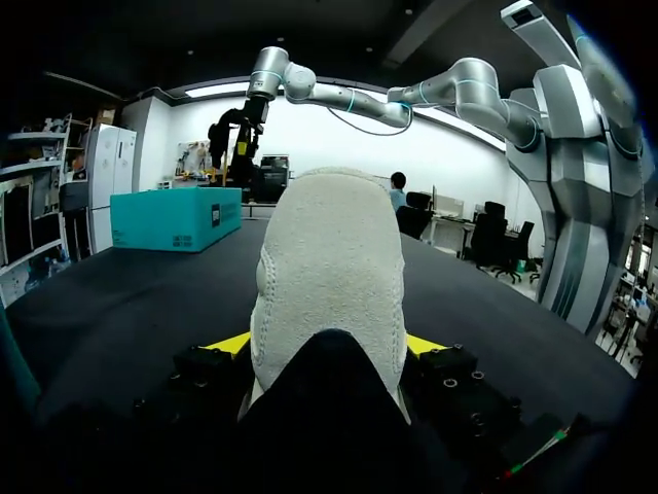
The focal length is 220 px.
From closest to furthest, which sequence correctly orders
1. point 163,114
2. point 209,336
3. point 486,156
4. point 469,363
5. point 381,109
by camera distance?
point 469,363
point 209,336
point 381,109
point 163,114
point 486,156

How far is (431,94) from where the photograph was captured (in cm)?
47.1

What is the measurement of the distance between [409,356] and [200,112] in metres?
4.012

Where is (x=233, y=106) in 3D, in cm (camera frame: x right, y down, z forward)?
(-147.2, -230.1, 263.7)

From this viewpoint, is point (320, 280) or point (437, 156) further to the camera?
point (437, 156)

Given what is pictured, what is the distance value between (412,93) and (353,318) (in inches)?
31.08

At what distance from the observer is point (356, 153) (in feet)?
9.825

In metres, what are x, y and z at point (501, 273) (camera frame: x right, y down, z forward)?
(2.961, 0.358, 2.809)

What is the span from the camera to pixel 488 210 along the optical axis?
6.770 ft

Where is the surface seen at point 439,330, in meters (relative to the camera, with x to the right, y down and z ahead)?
(0.126, 0.088, 0.209)

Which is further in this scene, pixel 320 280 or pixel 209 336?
pixel 209 336

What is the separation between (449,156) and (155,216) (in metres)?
4.107

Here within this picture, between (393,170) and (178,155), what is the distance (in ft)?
11.494

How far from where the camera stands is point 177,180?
2737mm

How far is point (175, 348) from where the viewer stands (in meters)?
0.142

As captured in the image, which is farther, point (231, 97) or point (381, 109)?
point (231, 97)

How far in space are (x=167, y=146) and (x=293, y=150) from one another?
2.259m

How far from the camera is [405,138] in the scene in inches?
118.32

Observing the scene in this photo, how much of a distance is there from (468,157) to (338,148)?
2.510 meters

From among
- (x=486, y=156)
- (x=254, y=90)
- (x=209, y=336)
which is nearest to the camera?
(x=209, y=336)

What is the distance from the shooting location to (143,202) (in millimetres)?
350

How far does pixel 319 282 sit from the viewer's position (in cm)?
6.8

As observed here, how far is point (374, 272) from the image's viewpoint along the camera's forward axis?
0.228 feet
